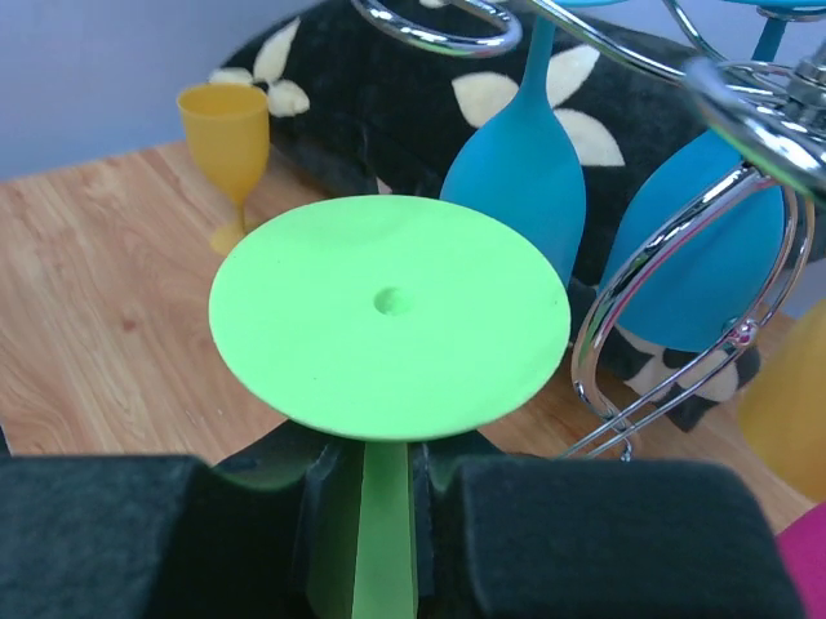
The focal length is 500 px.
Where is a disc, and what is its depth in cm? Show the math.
Pixel: (380, 316)
Edge pixels: (209, 318), (569, 318)
Apparent size = 569 - 209 = 360 px
Real size ~ 7.1 cm
Depth = focal length * real size / apparent size = 500 * 7.1 / 360 = 9.9 cm
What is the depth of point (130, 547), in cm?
3.0
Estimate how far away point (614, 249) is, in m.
0.277
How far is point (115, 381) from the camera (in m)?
0.431
